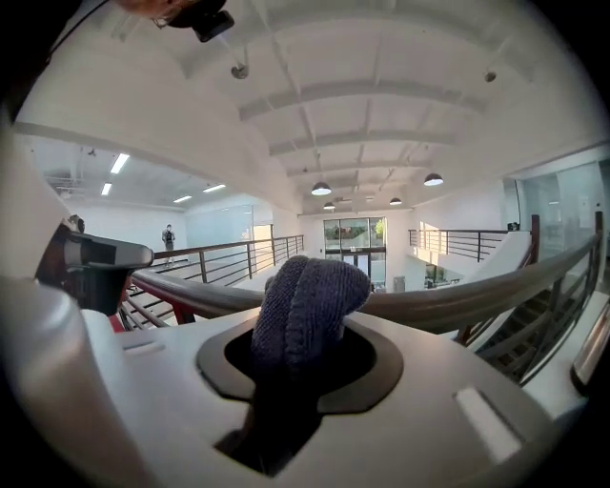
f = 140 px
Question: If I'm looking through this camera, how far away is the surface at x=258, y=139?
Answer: 310.6 cm

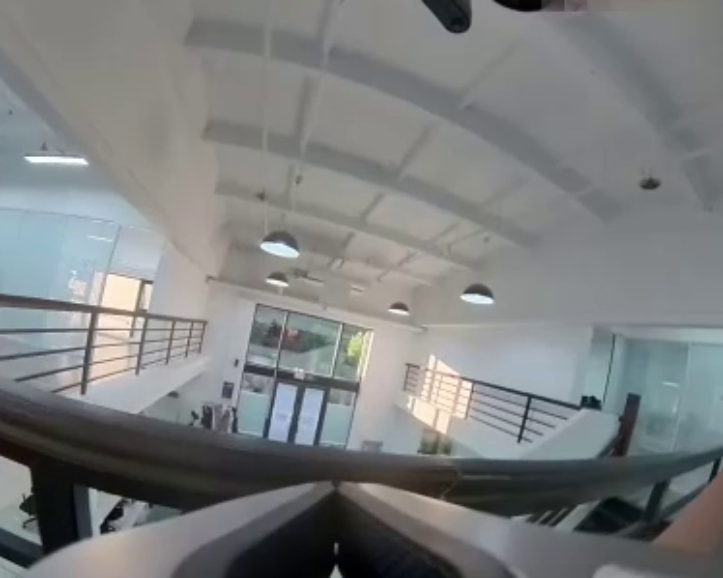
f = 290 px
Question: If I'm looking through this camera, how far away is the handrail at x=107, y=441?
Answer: 17.2 cm

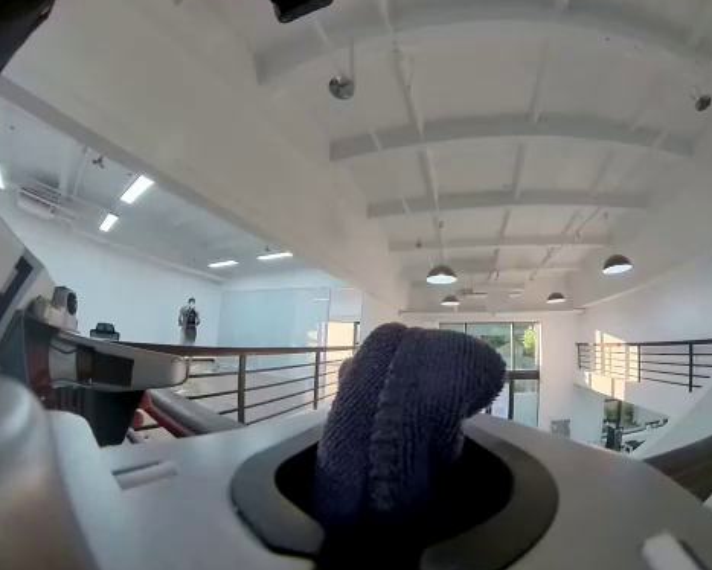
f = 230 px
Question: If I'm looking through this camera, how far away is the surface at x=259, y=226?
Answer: 221.4 cm

